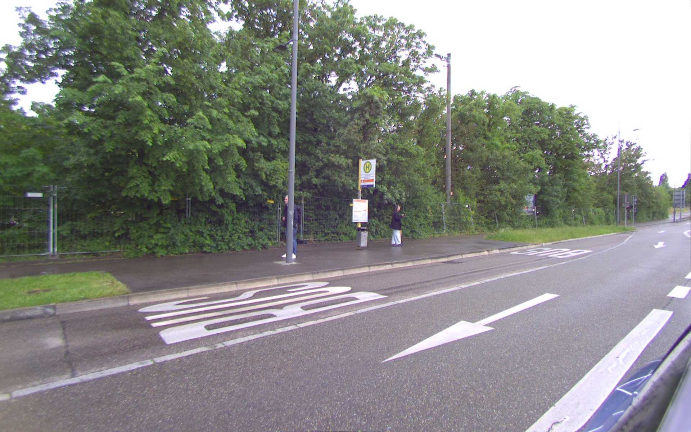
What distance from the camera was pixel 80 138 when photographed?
33.7 ft

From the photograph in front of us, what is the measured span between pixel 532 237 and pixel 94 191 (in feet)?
62.6

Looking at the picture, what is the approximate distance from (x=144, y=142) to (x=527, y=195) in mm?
28924

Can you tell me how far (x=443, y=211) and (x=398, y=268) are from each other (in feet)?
40.9

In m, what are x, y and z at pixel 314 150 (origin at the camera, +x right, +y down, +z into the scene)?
(-1.18, -2.62, 15.82)

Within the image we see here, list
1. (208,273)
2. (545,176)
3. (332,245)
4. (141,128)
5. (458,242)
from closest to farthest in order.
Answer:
(208,273)
(141,128)
(332,245)
(458,242)
(545,176)

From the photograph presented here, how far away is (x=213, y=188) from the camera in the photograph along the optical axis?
11.4 metres

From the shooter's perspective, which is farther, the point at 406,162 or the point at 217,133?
the point at 406,162

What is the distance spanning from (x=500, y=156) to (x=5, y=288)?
28101 mm

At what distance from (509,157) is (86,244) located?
88.1 feet

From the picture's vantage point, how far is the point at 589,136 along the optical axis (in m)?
36.5

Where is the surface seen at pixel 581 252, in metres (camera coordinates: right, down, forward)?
(10.00, 1.63, 14.86)

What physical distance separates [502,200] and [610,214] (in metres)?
29.2

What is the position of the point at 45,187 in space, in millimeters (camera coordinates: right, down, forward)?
(-8601, -681, 10411)

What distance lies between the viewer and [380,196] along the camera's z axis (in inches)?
725

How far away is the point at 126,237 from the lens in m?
11.3

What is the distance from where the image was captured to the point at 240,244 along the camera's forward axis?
1303cm

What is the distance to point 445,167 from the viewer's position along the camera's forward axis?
2616 centimetres

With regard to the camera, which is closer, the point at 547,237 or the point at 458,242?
the point at 458,242

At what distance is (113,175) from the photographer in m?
10.6

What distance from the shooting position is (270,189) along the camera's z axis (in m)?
13.8

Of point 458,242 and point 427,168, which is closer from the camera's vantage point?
point 458,242

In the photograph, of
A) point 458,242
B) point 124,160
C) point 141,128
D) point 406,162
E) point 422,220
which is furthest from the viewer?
point 422,220
